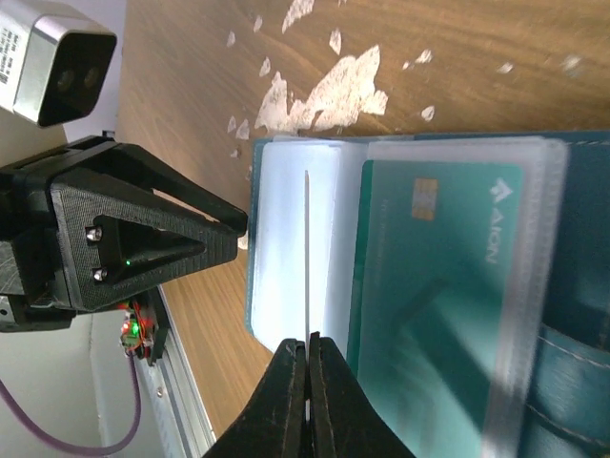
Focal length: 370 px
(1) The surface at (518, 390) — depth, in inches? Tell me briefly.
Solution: The surface at (518, 390) is at a depth of 3.1 inches.
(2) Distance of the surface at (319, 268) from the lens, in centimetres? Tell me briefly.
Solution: The depth of the surface at (319, 268) is 14.3 centimetres.
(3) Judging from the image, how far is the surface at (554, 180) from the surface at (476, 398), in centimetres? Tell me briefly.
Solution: Going straight from the surface at (554, 180) to the surface at (476, 398) covers 5.2 centimetres.
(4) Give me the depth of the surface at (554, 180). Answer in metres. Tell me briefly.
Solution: Along the camera's viewing axis, the surface at (554, 180) is 0.073 metres out.
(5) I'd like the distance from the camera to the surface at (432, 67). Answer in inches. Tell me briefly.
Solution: The surface at (432, 67) has a depth from the camera of 4.5 inches.
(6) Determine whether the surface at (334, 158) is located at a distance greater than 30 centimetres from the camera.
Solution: No.
